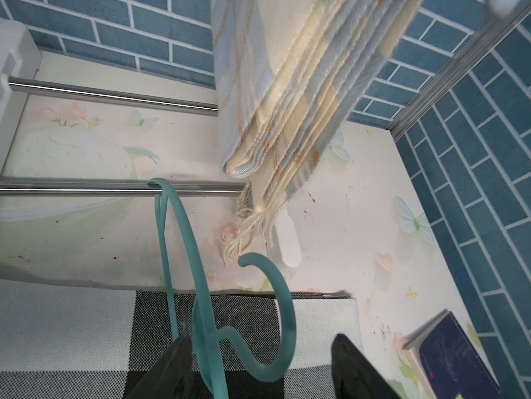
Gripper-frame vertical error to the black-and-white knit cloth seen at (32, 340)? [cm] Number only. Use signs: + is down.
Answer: 11.7
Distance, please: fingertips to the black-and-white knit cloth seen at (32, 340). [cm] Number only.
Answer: 26.3
